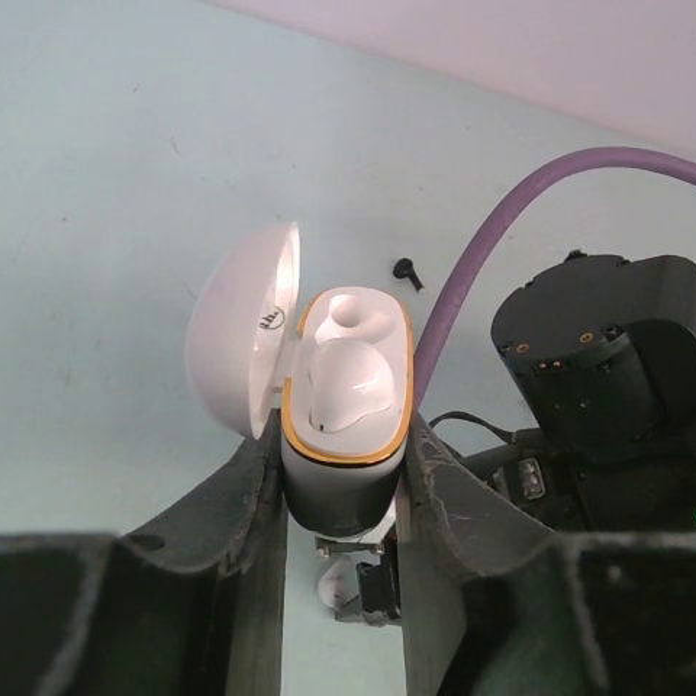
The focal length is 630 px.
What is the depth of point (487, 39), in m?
0.696
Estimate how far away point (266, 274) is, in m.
0.109
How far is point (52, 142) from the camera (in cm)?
47.6
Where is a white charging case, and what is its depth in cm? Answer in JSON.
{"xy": [326, 358], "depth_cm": 10.6}
